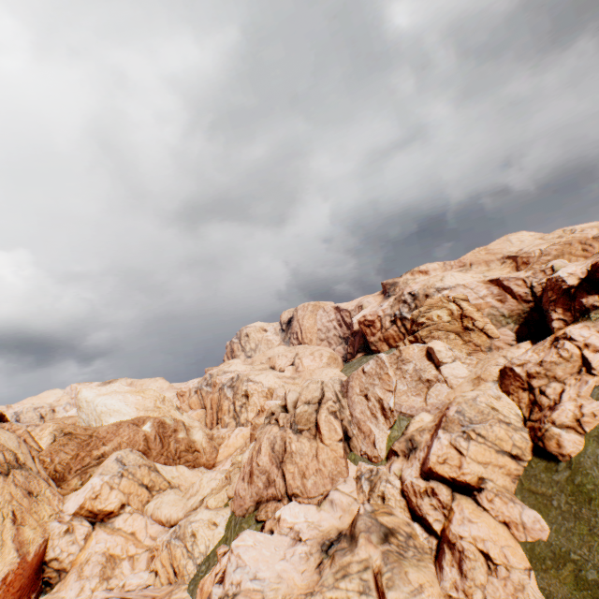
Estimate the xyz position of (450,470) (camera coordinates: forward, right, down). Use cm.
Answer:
(1792, 904, 1022)

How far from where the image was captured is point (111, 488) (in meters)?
35.5

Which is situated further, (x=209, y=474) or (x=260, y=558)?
(x=209, y=474)

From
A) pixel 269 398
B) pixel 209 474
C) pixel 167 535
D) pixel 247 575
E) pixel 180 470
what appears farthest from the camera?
pixel 269 398

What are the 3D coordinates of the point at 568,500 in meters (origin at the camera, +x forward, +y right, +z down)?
(14.43, 12.96, 9.67)

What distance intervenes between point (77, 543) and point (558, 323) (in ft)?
161

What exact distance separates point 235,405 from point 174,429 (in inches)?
897

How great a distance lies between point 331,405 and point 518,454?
1362 centimetres

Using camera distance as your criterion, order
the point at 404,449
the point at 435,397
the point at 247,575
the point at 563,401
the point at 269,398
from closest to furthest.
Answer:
1. the point at 247,575
2. the point at 563,401
3. the point at 404,449
4. the point at 435,397
5. the point at 269,398

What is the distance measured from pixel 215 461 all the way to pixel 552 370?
5367cm

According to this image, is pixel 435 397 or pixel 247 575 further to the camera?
pixel 435 397

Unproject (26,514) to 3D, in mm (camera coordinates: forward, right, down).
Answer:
(30078, -27399, 21572)

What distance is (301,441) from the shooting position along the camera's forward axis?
26562mm

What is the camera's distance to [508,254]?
7756 centimetres

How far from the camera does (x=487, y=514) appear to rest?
16.2 m

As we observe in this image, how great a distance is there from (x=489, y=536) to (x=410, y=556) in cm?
417

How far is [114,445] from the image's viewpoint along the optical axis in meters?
42.0

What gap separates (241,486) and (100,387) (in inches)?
1835

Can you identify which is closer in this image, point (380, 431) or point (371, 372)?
point (380, 431)

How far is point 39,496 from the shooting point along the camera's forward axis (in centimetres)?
3297

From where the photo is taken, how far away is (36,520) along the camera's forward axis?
3059 centimetres

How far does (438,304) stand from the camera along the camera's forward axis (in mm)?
31172

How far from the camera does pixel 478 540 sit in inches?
598
